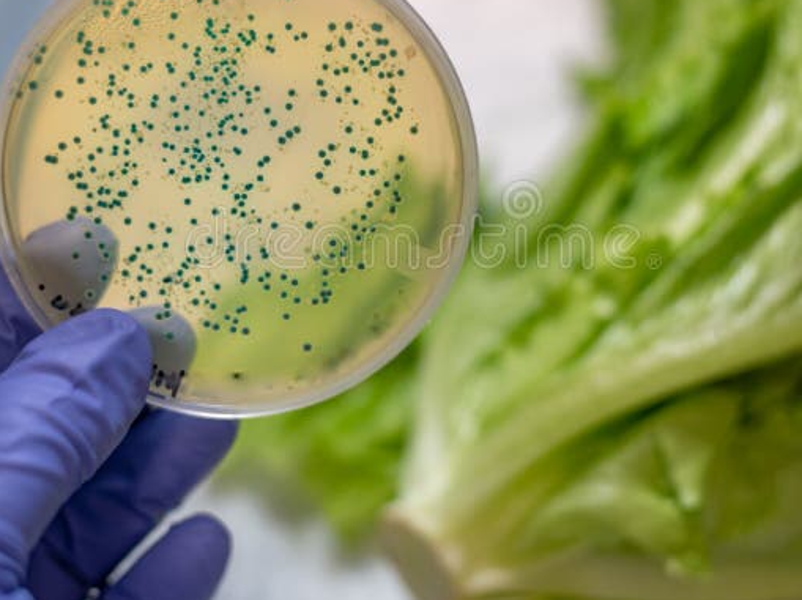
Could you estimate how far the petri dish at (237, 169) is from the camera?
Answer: about 33.2 centimetres
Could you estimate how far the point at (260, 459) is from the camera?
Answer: about 43.7 centimetres
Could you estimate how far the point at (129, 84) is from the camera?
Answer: about 33.0 centimetres
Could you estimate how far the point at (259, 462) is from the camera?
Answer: about 43.7 centimetres
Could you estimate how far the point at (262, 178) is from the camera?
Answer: about 33.3 centimetres
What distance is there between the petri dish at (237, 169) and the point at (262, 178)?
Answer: about 0.5 centimetres
